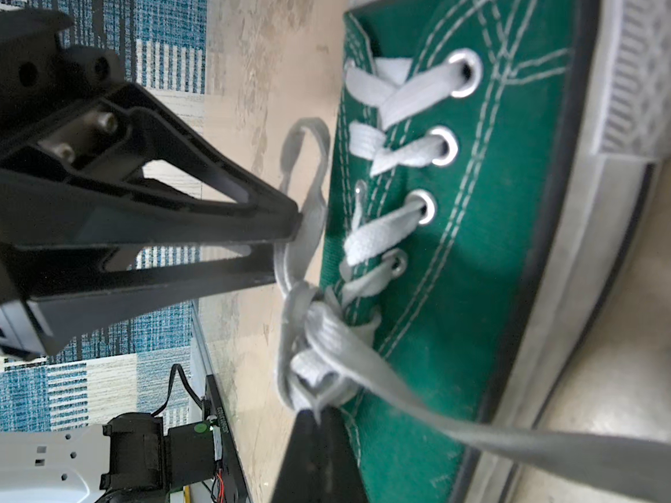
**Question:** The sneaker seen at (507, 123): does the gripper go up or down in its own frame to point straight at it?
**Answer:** The gripper should go up.

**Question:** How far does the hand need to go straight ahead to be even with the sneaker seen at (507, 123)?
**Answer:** About 21 mm along the axis.

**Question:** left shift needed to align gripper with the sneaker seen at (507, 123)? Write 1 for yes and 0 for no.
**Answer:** 0

